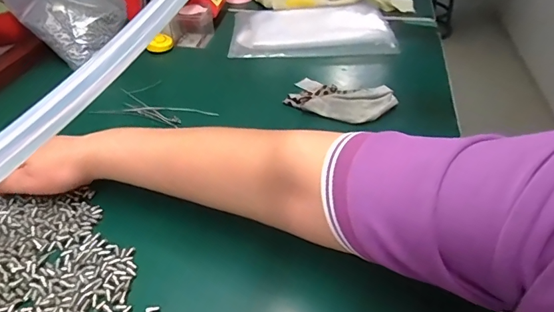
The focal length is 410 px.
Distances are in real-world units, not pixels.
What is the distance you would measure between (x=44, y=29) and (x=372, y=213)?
58.7cm

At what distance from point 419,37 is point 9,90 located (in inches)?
24.75

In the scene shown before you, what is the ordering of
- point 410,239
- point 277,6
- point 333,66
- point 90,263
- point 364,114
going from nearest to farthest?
1. point 410,239
2. point 90,263
3. point 364,114
4. point 333,66
5. point 277,6

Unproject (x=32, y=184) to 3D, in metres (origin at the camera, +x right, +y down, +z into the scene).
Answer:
(-0.222, 0.025, 0.371)

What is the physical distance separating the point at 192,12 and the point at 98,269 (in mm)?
449

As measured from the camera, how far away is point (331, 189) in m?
0.28

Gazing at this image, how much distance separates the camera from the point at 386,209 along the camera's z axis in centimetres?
24.7

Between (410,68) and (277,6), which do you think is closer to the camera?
(410,68)

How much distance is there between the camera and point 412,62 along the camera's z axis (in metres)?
0.63

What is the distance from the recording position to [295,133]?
0.32 m

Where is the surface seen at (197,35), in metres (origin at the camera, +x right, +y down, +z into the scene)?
(-0.133, -0.203, 0.676)

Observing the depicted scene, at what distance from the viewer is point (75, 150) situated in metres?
0.37

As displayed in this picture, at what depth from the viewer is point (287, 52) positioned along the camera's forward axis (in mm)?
633

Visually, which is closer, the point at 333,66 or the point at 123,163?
the point at 123,163

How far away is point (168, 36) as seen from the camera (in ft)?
2.18

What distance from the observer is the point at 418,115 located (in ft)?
1.81

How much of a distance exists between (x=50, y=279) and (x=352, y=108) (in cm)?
35.8

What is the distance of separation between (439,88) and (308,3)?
0.28 metres

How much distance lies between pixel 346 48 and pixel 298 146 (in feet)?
1.23

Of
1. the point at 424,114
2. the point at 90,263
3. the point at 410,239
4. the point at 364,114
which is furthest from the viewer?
the point at 424,114

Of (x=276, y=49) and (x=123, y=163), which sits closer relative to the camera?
(x=123, y=163)

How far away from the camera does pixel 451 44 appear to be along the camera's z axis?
2.40 metres

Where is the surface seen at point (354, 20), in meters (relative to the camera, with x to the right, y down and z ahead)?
(0.132, -0.230, 0.688)
